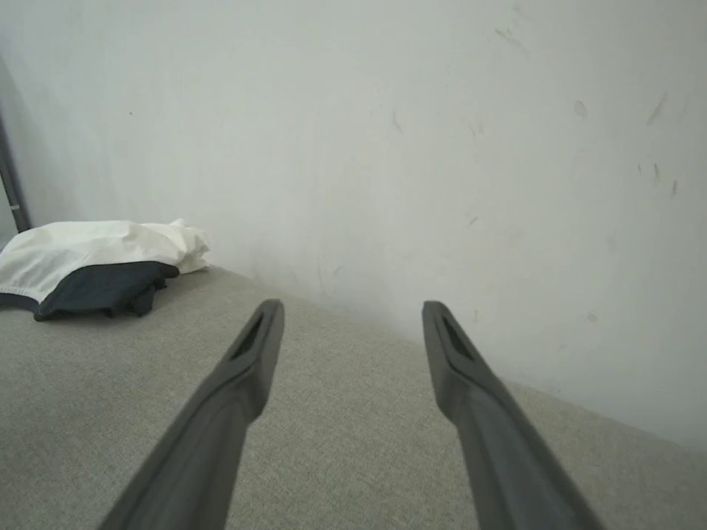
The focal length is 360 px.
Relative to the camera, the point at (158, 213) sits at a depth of 84 cm.
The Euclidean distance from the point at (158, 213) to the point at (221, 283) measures 45 cm.
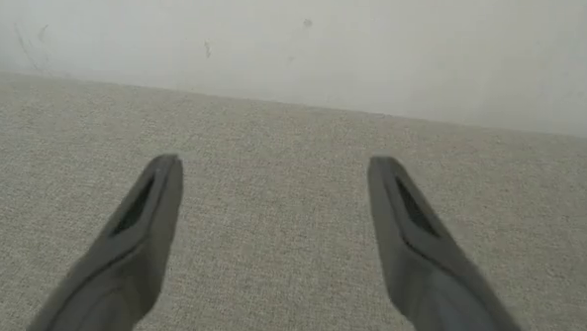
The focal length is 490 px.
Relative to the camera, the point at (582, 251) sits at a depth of 33 cm.
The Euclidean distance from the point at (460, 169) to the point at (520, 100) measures 22 cm.
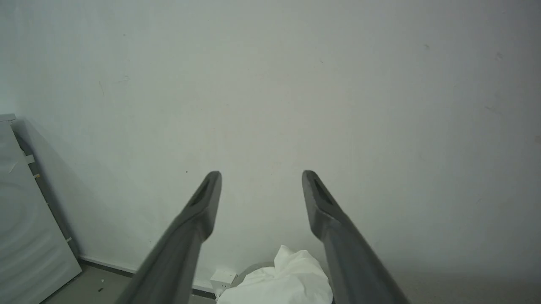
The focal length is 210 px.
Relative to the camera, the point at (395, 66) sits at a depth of 40 cm.
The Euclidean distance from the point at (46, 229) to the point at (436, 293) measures 157 cm.
